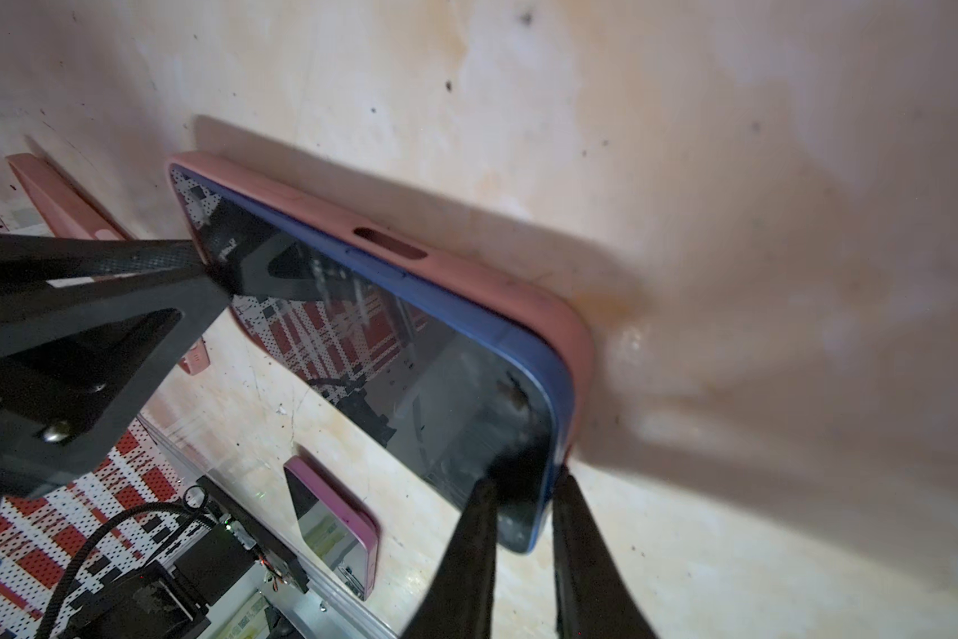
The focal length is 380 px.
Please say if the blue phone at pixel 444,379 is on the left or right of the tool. Left
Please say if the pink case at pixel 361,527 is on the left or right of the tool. Left
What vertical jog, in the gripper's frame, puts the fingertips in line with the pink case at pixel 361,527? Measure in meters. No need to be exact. 0.12 meters down
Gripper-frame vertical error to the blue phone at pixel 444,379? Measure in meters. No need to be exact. 0.03 meters up
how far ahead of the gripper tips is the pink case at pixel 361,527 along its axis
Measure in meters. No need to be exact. 0.07 meters
